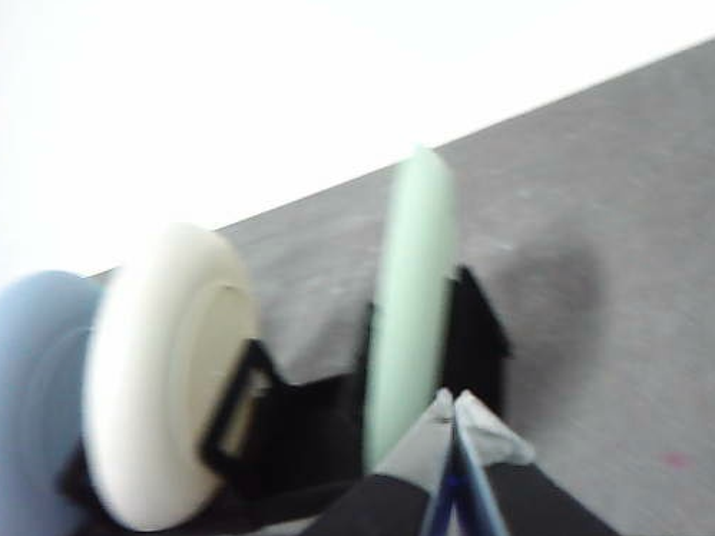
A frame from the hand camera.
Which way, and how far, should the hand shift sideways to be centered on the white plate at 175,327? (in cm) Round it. It's 16 cm to the left.
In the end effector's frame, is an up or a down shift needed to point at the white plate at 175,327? It's down.
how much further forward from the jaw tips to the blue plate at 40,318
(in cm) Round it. 28 cm from the fingertips.
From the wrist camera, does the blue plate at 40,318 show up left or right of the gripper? Left, judging by the image.
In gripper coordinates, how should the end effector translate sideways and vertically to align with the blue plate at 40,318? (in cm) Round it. Move 28 cm to the left and 10 cm down.
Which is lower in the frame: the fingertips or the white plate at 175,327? In the frame, the fingertips appear lower than the white plate at 175,327.
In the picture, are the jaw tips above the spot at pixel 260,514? Yes.
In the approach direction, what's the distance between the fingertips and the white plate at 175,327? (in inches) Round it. 9 in along the approach axis.
